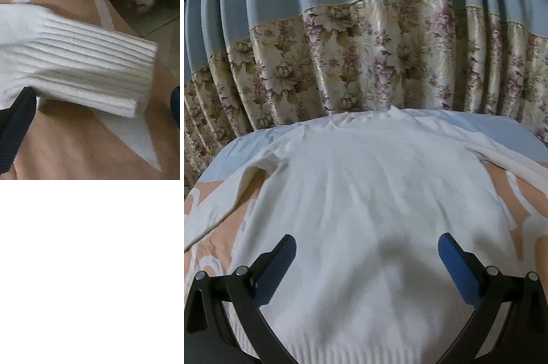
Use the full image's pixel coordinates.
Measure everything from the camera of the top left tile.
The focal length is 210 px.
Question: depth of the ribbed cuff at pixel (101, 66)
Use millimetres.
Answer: 125 mm

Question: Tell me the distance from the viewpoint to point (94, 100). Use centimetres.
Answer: 11.7 cm

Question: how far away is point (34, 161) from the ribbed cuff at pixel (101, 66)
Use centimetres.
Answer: 6.9 cm

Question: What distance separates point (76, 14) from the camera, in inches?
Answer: 5.9 in

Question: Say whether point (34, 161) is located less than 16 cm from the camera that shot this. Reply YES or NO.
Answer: YES

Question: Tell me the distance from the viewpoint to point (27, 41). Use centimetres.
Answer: 14.1 cm

